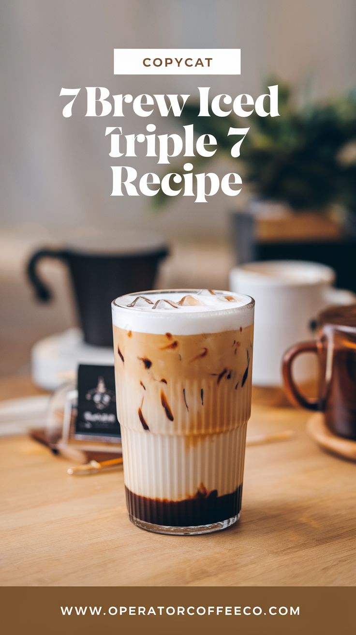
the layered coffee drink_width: 3.1 in
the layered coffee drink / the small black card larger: the layered coffee drink
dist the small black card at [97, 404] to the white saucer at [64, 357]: 6.9 in
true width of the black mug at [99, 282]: 4.2 in
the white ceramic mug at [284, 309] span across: 4.2 in
